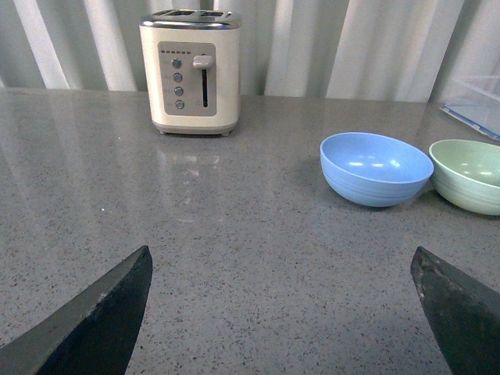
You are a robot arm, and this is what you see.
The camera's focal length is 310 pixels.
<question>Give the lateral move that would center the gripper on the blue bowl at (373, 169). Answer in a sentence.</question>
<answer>To be in line with the blue bowl, the fingertips should slide 164 mm to the right.</answer>
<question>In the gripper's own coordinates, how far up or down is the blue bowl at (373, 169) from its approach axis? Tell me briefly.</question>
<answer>Go 120 mm down.</answer>
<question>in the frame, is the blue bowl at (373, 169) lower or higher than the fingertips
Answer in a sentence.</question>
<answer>In the frame, the blue bowl at (373, 169) appears higher than the fingertips.</answer>
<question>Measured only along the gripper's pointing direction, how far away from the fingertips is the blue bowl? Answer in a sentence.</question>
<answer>The forward distance from the fingertips along the gripper's axis to the blue bowl is 313 mm.</answer>
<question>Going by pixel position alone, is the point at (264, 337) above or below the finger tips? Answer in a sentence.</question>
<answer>In the camera image, the point at (264, 337) is below the finger tips.</answer>
